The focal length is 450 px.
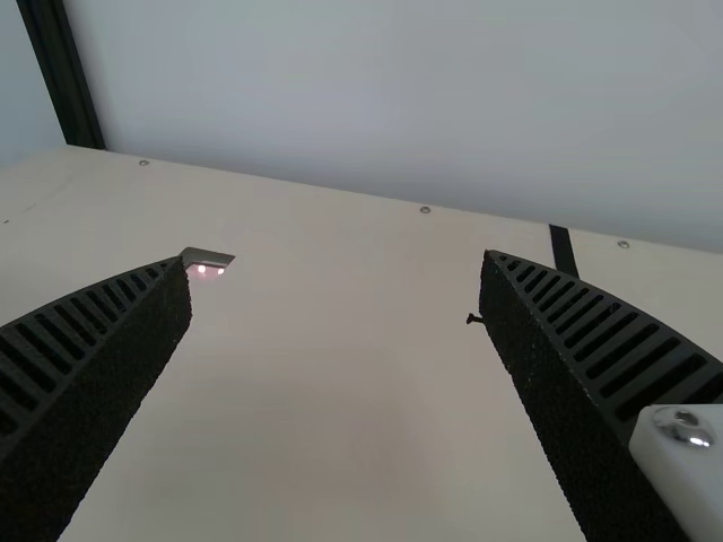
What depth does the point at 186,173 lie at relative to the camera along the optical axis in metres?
0.67

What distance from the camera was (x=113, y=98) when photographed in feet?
2.39

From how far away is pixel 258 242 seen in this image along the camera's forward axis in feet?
1.75

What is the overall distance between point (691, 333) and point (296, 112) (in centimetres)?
56.8

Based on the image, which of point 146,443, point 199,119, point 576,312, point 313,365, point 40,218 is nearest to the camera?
point 576,312

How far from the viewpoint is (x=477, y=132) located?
611mm

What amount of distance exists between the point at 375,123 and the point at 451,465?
47.9cm

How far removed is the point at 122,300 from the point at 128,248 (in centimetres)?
46.5

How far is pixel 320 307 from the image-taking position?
0.45 m

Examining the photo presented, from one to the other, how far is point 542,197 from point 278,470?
517mm

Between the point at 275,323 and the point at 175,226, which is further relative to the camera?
the point at 175,226

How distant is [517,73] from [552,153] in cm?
11.7

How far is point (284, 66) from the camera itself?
2.058 ft

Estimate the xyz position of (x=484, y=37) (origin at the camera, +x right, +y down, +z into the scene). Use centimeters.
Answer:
(15.0, -28.8, 54.5)

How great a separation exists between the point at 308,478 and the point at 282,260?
0.26 m

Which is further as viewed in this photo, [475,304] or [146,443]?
[475,304]

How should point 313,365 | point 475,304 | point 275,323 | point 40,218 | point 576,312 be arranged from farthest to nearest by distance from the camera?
1. point 40,218
2. point 475,304
3. point 275,323
4. point 313,365
5. point 576,312

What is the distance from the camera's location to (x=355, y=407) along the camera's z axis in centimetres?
35.3

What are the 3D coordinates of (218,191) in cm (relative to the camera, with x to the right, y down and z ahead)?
(-20.4, -11.2, 63.0)

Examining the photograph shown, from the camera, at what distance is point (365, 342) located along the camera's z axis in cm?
41.0

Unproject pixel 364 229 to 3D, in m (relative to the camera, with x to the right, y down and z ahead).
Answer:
(0.002, -0.052, 0.566)

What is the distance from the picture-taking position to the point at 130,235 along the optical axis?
52.9 centimetres

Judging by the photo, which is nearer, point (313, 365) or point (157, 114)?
point (313, 365)
